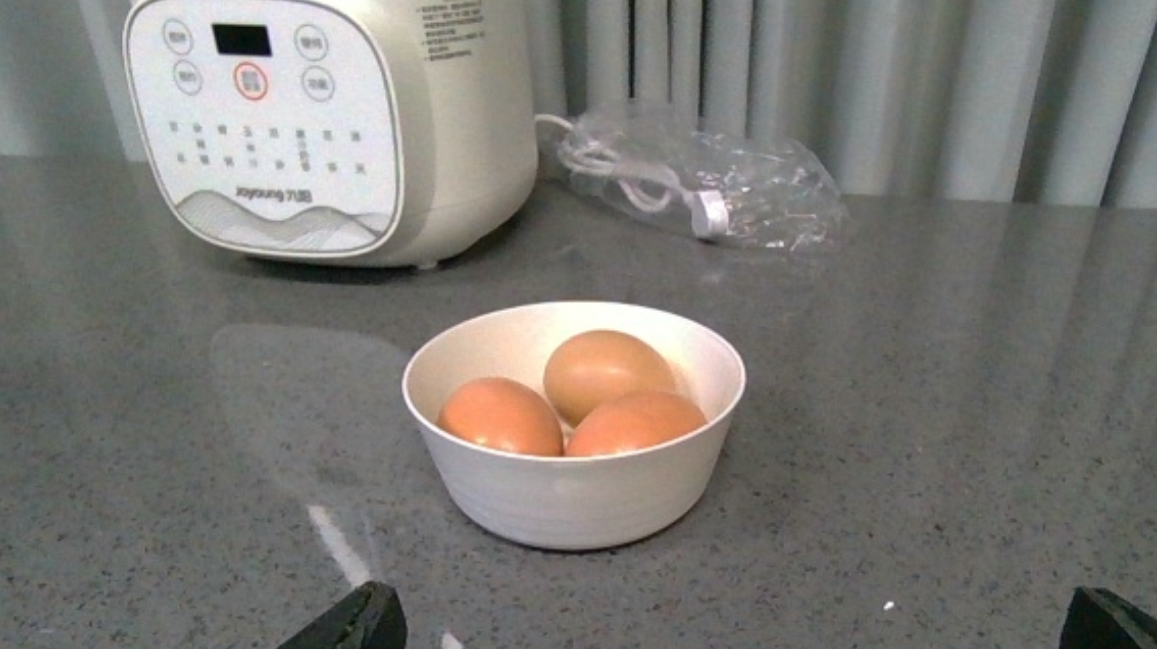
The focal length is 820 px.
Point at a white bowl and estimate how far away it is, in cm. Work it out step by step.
Position in the image: (549, 503)
Endpoints: (419, 426), (727, 426)
Size in the image = 727 − 419 = 308 px
Physical size ≈ 9.6 cm
Depth = focal length × physical size / size in the image = 820 × 9.6 / 308 = 25.6 cm
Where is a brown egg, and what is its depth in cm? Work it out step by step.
Position in the image: (494, 411)
Endpoints: (448, 400), (559, 428)
Size in the image = √((559 − 448)² + (428 − 400)²) = 114 px
Physical size ≈ 3.9 cm
Depth = focal length × physical size / size in the image = 820 × 3.9 / 114 = 28.1 cm
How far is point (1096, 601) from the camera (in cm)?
9.5
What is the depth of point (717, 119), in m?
0.656
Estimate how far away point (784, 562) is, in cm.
27.2
